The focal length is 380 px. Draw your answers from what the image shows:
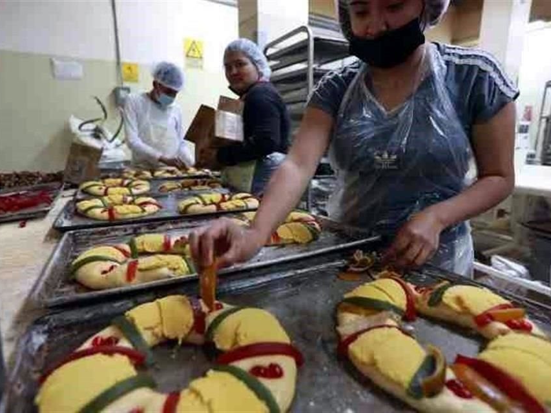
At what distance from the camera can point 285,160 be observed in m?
1.00

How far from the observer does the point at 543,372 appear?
503 mm

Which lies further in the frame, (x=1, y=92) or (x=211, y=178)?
(x=1, y=92)

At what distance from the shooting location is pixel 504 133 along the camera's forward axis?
0.88 metres

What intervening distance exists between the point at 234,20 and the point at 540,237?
148 inches

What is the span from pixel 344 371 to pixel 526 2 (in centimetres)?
392

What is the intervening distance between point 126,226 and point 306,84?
174 centimetres

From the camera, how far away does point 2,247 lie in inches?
40.2

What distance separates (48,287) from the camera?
2.46ft

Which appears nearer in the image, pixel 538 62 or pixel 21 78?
pixel 21 78

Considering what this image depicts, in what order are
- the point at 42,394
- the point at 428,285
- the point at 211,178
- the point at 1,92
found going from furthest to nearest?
the point at 1,92, the point at 211,178, the point at 428,285, the point at 42,394

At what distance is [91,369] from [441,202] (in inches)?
31.2

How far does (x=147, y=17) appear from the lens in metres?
3.87

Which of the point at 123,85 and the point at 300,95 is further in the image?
the point at 123,85

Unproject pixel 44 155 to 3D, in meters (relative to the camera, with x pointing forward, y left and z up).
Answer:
(3.57, 2.21, 0.49)

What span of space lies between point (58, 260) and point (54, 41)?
3.41 m

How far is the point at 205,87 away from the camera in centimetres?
436

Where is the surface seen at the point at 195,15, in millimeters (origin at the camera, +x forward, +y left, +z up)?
(4141, 886, 2111)

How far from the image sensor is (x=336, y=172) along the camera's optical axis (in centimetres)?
120

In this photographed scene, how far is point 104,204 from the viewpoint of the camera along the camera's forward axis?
1430 millimetres

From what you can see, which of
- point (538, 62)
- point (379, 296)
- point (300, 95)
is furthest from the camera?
point (538, 62)

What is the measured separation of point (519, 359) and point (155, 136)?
9.74 feet

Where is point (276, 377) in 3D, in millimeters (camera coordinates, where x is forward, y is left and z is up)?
(511, -1, -232)
